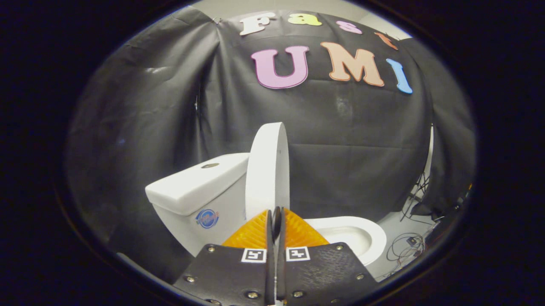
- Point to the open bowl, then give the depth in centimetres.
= (362, 234), 36 cm
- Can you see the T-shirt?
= no
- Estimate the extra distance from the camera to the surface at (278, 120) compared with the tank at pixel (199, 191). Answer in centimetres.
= 49
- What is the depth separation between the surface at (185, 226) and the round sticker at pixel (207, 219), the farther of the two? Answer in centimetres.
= 3
